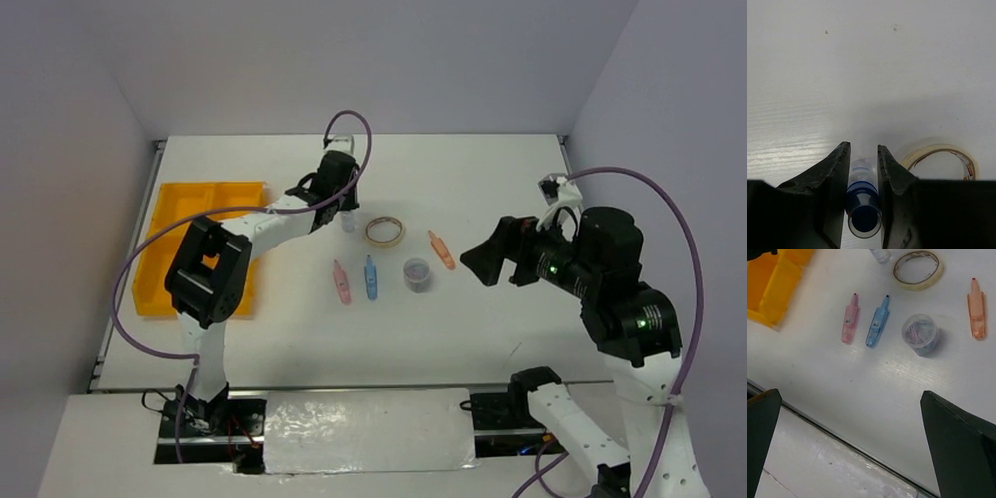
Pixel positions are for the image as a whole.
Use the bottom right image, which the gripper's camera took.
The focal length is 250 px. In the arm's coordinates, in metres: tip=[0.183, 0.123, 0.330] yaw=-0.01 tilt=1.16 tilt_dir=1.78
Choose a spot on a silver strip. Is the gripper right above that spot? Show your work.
Silver strip: at (859, 450)
Spot straight below the gripper: (938, 413)
Error right in the image ≈ -0.152 m
Error up in the image ≈ -0.068 m
Image right, in the arm's axes = (cos(yaw), sin(yaw)) = (cos(-0.01), sin(-0.01)) = (1.000, -0.010)
Image up, in the arm's axes = (-sin(yaw), cos(yaw)) = (0.010, 1.000)
Move = error right × image right + error up × image up = -0.152 × (1.000, -0.010) + (-0.068) × (0.010, 1.000) = (-0.153, -0.066) m
New position = tip + move = (0.183, 0.123) + (-0.153, -0.066) = (0.030, 0.057) m
Distance to move = √((-0.153)² + (-0.066)²) = 0.167 m
Lined up (within 0.02 m)? 0.167 ≥ 0.02, so no
